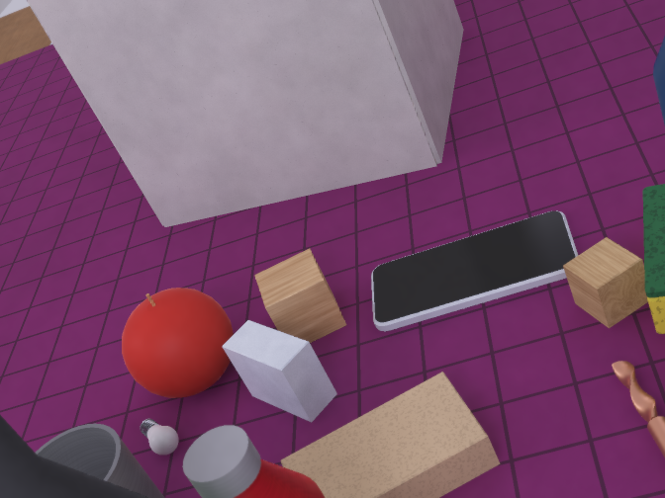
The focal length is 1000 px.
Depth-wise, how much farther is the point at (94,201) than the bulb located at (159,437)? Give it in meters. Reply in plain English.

The point at (94,201) is 0.366 m farther back.

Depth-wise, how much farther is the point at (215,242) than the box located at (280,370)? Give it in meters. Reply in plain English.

The point at (215,242) is 0.253 m farther back.

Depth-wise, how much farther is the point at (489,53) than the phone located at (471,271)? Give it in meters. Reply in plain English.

The point at (489,53) is 0.260 m farther back.

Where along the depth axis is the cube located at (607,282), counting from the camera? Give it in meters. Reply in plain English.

Roughly 0.597 m from the viewpoint.

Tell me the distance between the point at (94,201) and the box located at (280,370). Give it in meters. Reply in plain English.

Approximately 0.480 m.

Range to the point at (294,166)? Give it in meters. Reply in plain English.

The point at (294,166) sits about 0.862 m away.

